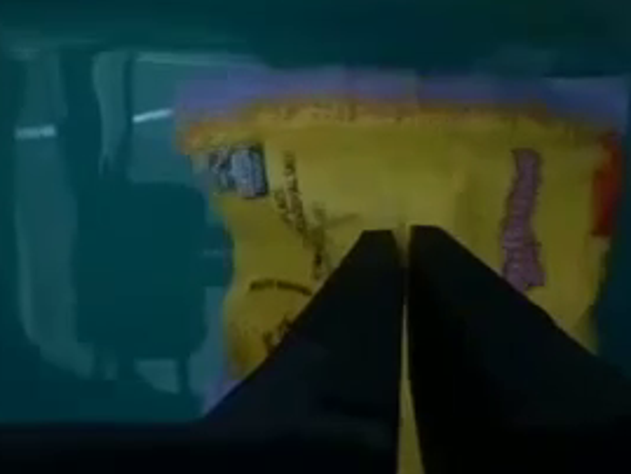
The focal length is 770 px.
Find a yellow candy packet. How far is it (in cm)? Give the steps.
Location: (336, 153)
Endpoints: (226, 225), (614, 194)
Span in pixels = √((614 - 226)² + (225 - 194)²) = 389 px
Real span ≈ 6.9 cm
Distance from the camera = focal length · real span / span in pixels = 770 · 6.9 / 389 = 13.7 cm
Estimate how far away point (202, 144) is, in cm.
13.9
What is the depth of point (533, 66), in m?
0.14
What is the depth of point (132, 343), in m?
0.14
